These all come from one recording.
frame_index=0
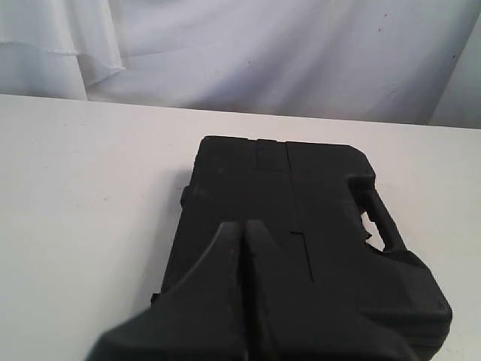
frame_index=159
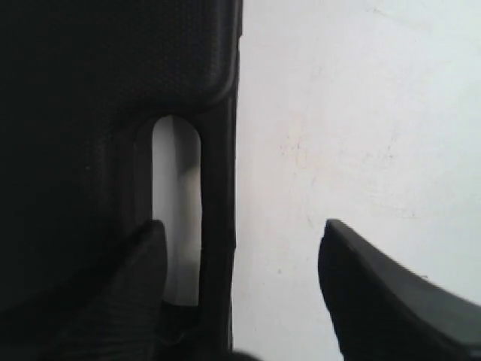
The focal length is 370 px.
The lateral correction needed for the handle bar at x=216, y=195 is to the left.
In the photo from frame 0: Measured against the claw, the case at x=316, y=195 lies right.
